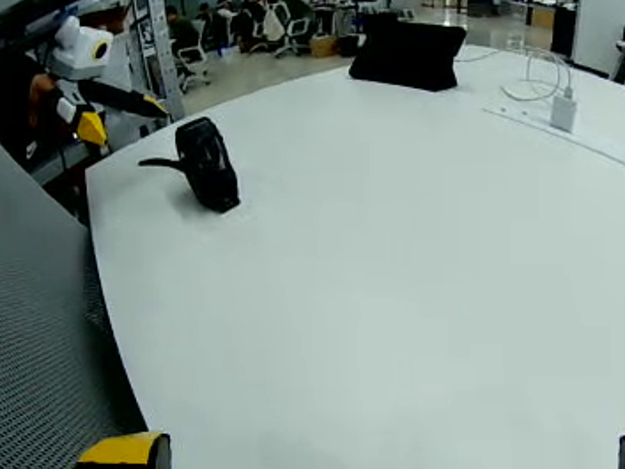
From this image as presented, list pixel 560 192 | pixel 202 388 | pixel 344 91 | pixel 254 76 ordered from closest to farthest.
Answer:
pixel 202 388
pixel 560 192
pixel 344 91
pixel 254 76

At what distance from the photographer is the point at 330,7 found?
14.728 feet

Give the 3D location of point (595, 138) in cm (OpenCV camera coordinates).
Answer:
(40.8, -15.4, 42.9)

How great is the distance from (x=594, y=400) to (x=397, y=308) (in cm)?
14.6

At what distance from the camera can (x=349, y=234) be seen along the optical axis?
0.325m

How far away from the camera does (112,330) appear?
0.312 metres

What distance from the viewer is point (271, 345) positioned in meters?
0.244

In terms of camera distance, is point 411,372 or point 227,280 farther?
point 227,280

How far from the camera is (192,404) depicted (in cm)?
21.6

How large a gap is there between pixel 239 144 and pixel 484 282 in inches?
15.99

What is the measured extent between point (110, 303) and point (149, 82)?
1.572 metres

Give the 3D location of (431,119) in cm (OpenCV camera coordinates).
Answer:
(16.8, -17.2, 51.7)

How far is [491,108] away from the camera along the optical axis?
538mm

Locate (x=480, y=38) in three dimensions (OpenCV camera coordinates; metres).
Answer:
(2.264, -2.915, 4.519)

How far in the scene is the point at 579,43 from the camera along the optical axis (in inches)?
158.79

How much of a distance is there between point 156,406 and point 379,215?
0.805 ft

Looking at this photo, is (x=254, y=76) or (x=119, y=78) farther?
(x=254, y=76)

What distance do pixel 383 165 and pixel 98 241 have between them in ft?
1.151

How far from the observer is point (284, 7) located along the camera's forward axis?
14.658 ft

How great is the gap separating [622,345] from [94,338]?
1.414 ft

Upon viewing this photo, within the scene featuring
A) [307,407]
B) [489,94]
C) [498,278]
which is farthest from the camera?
[489,94]

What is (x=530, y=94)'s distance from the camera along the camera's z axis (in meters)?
0.602
